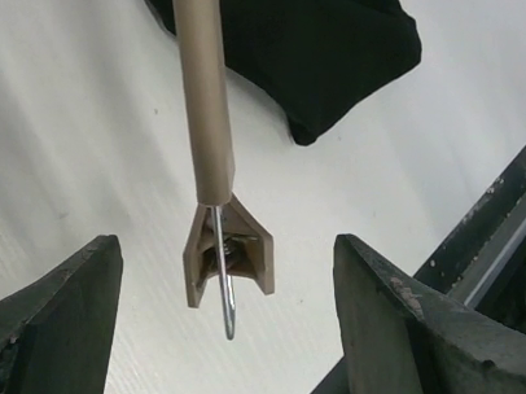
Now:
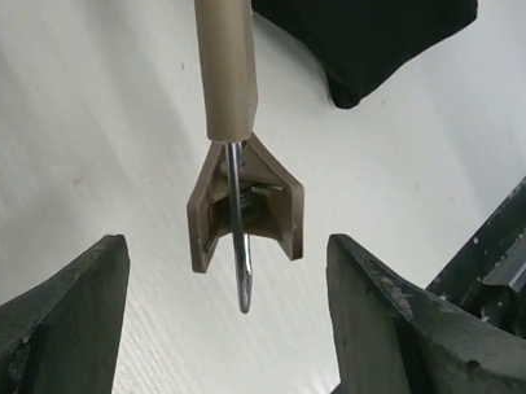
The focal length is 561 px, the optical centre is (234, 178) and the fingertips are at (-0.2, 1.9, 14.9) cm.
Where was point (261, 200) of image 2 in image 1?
[240, 247]
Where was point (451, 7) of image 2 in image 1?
[397, 53]
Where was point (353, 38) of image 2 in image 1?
[309, 84]
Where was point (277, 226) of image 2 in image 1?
[254, 268]
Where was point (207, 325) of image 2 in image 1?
[185, 348]
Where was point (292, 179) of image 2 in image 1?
[263, 231]
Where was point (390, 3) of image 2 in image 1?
[340, 51]
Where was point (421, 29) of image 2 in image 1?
[370, 73]
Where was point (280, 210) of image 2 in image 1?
[255, 255]
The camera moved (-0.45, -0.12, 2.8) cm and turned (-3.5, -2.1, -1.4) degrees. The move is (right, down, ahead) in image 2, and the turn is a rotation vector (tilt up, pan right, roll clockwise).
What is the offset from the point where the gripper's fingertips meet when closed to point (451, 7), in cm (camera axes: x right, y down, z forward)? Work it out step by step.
Match in image 1: (397, 53)
Lens distortion: small
Corrected for the turn = (397, 53) rotated by (3.5, 2.1, 1.4) degrees = (426, 19)
Shift in x = 426 - 451 = -25 px
Pixels from centre = 426 - 234 = 192 px
Depth = (focal length * move right - pixels from centre * move ahead) / shift = (561 * (-0.45) - 192 * 2.8) / (-25) = (-252.45 - 537.6) / (-25) = -790.05 / (-25) = 31.6 cm
Right of the camera = (x - centre x) * depth / focal length = (451 - 234) * 31.6 / 561 = 12.2 cm
Down from the camera = (y - centre y) * depth / focal length = (7 - 178) * 31.6 / 561 = -9.6 cm
Offset = (right, down, depth) - fingertips = (12.2, -9.6, 31.6) - (-0.2, 1.9, 14.9) = (12.4, -11.5, 16.7) cm
Between the fingers? no
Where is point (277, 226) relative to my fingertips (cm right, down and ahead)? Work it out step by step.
Match in image 1: (254, 268)
Lens distortion: small
Corrected for the turn = (254, 268) rotated by (3.5, 2.1, 1.4) degrees = (273, 234)
Shift in y = 234 - 226 = 8 px, too small to triangulate
Depth ≈ 14.0 cm
Right of the camera = (x - centre x) * depth / focal length = (277 - 234) * 14.0 / 561 = 1.1 cm
Down from the camera = (y - centre y) * depth / focal length = (226 - 178) * 14.0 / 561 = 1.2 cm
Offset = (right, down, depth) - fingertips = (1.1, 1.2, 14.0) - (-0.2, 1.9, 14.9) = (1.3, -0.7, -0.9) cm
Between the fingers? maybe
